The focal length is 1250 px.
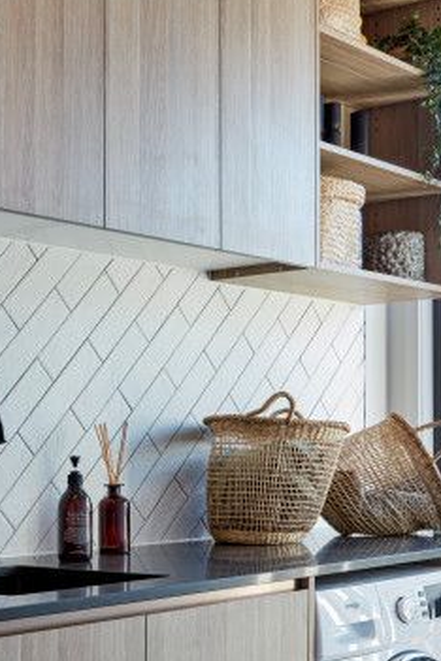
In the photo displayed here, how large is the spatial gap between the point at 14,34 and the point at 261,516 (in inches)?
50.1

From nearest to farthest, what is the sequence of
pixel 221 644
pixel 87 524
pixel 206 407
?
pixel 221 644 → pixel 87 524 → pixel 206 407

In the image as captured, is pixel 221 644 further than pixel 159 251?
No

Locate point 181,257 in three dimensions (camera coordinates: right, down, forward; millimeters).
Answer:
(-91, -170, 2937)

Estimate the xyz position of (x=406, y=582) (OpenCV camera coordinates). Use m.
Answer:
(0.40, 0.55, 2.70)

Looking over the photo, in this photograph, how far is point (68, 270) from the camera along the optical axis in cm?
283

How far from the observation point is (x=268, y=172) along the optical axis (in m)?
2.86

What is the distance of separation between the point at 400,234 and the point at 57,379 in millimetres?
1217

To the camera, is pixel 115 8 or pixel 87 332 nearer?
pixel 115 8

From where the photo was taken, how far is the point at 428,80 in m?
3.54

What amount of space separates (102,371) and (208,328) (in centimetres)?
45

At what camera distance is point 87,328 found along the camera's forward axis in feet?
9.45

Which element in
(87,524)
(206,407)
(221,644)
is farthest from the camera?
(206,407)

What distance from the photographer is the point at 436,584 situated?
110 inches

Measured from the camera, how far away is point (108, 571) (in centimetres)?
236

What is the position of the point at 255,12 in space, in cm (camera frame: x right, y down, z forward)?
(7, -70, 284)

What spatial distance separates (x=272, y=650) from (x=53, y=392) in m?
0.80

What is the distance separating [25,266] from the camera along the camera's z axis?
2.71 meters

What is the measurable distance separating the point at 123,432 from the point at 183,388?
28 cm

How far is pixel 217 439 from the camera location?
300cm

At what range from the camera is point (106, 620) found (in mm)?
1929

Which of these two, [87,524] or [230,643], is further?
[87,524]

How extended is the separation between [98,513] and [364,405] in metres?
1.39
